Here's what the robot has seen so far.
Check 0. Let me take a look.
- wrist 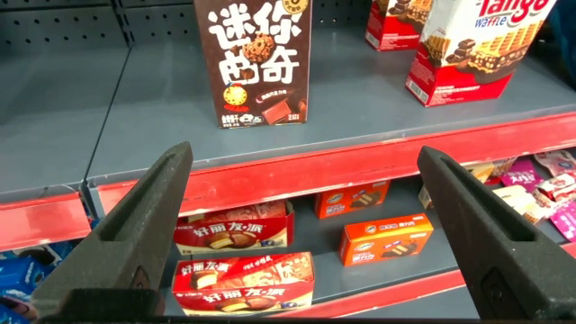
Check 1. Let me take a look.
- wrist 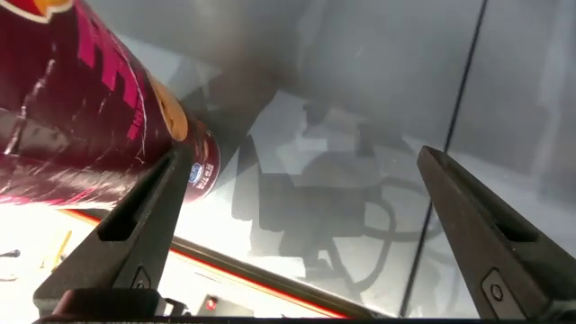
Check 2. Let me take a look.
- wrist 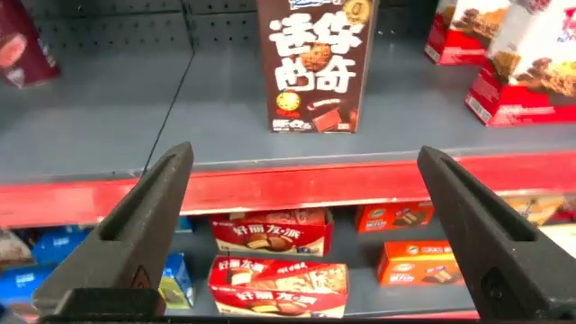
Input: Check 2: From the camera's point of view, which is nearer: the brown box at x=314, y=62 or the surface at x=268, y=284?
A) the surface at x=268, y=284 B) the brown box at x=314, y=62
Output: B) the brown box at x=314, y=62
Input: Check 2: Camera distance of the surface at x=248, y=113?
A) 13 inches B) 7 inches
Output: A) 13 inches
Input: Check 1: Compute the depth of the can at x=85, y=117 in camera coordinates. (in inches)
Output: 3 inches
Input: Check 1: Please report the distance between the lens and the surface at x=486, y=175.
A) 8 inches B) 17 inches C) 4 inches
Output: A) 8 inches
